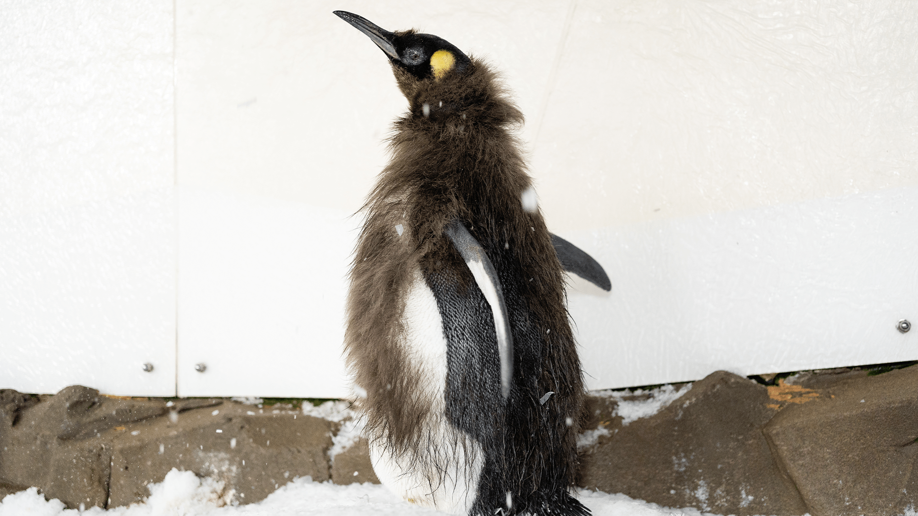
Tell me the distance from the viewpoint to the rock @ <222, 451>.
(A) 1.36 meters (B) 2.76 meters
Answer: A
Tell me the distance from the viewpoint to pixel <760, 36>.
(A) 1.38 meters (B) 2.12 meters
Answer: A
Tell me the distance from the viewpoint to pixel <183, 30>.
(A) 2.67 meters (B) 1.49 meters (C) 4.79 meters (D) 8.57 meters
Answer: B
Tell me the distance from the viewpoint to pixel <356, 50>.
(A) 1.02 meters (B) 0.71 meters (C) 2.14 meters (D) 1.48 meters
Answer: D
